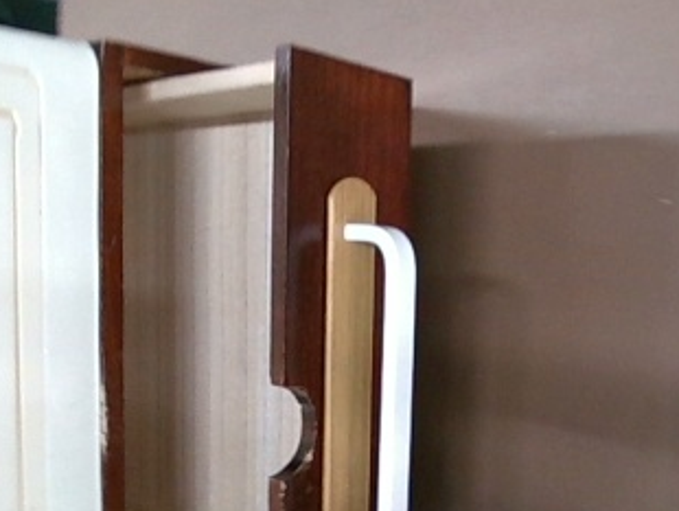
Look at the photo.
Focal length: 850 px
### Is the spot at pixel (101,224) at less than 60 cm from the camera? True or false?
True.

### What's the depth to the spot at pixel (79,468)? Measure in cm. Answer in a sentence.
In camera coordinates, the spot at pixel (79,468) has a depth of 42.4 cm.

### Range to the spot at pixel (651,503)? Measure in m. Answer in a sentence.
From where the picture was taken, the spot at pixel (651,503) is about 0.435 m away.

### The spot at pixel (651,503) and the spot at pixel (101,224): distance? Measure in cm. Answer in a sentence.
Taking depth into account, the spot at pixel (651,503) and the spot at pixel (101,224) are 32.0 cm apart.

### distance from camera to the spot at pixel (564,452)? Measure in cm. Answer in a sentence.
The distance between the lens and the spot at pixel (564,452) is 47.3 cm.

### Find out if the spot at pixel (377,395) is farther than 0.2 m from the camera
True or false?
True.

